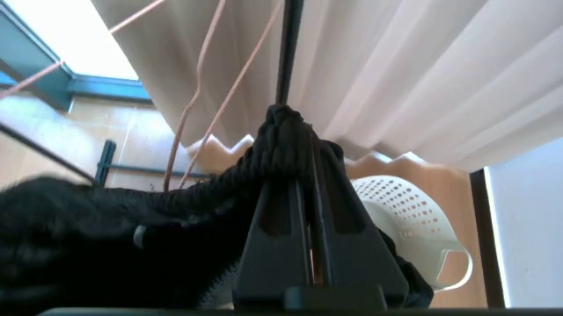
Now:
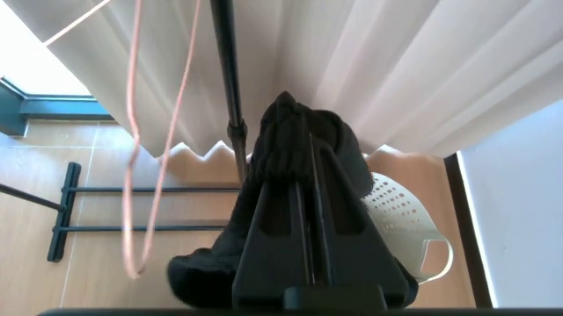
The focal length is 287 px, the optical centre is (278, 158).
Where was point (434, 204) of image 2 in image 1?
[455, 217]
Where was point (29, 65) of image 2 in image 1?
[82, 46]
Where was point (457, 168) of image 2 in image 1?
[483, 184]
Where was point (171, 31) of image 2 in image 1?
[222, 22]
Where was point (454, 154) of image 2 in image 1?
[481, 169]
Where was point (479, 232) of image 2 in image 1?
[501, 250]
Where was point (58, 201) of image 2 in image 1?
[93, 175]
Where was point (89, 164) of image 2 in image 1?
[123, 143]
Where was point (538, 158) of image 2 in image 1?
out of view
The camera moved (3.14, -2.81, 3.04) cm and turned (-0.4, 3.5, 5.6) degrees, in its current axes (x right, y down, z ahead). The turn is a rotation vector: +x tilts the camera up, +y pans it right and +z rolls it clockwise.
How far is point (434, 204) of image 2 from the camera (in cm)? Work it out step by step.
In image 1: (455, 217)
Lens distortion: small
With the camera's turn undone = (455, 217) rotated by (0.4, -3.5, -5.6) degrees = (436, 197)
Disparity in y = 197 - 204 = -7 px, too small to triangulate
Depth by eye ≈ 135.3 cm
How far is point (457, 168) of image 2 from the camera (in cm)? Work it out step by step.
In image 1: (483, 184)
Lens distortion: small
With the camera's turn undone = (483, 184) rotated by (0.4, -3.5, -5.6) degrees = (459, 163)
Disparity in y = 163 - 168 = -5 px, too small to triangulate
Depth by eye ≈ 133.4 cm
